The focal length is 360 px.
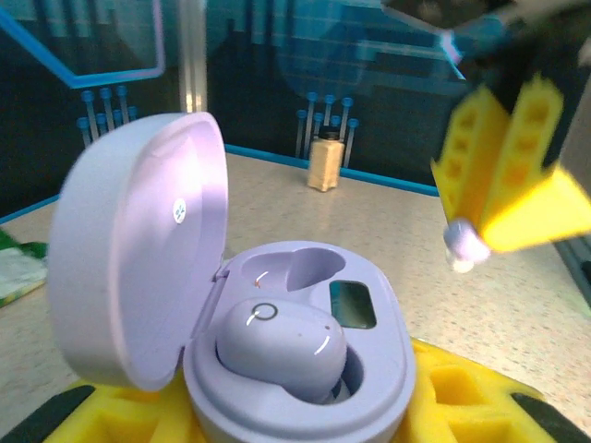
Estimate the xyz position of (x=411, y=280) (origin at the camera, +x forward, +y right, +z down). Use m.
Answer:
(0.425, 0.137, 0.070)

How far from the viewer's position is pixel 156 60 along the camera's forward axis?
27.39 inches

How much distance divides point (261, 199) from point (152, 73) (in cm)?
35.8

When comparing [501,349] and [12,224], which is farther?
[12,224]

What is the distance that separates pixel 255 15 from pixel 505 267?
62.9 cm

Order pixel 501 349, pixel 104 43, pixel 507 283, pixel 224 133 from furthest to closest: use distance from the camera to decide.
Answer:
pixel 224 133
pixel 104 43
pixel 507 283
pixel 501 349

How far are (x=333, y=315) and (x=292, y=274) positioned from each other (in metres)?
0.027

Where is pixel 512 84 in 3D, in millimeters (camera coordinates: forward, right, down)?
(158, 96, -61)

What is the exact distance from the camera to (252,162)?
0.726 m

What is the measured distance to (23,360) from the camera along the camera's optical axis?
0.284m

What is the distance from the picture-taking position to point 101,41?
1.876 feet

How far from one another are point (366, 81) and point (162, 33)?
0.405 metres

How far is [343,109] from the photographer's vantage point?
0.722m

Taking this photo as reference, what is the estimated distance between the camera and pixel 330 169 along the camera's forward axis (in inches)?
24.01

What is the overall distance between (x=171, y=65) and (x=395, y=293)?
0.641m

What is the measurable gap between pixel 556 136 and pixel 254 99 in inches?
28.22

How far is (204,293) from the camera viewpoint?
8.0cm

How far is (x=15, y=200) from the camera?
19.70 inches

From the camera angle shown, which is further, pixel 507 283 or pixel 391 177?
pixel 391 177

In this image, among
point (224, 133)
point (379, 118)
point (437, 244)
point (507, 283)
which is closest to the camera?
point (507, 283)

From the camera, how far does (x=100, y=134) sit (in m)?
0.613

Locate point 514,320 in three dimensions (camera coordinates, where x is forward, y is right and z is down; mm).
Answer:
(376, 232, 105)

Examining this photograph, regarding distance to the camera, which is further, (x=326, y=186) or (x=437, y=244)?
(x=326, y=186)
